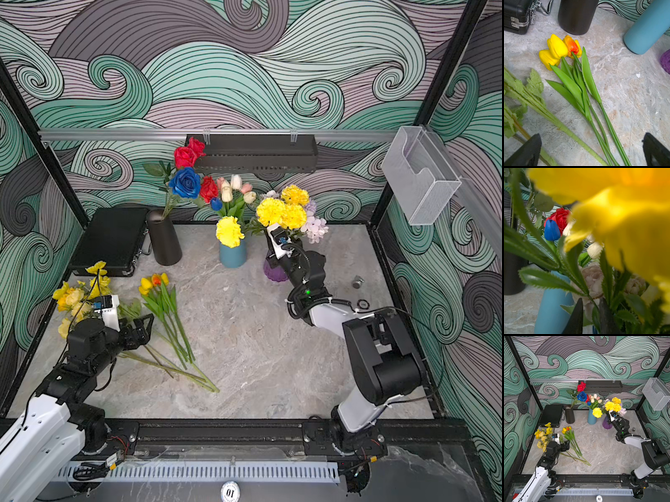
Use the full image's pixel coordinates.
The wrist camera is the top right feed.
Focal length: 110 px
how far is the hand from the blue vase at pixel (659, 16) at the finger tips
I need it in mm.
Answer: 355 millimetres
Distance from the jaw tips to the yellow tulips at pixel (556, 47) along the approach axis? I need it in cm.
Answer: 15.3 centimetres
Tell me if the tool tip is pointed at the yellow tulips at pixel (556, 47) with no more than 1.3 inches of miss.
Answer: No
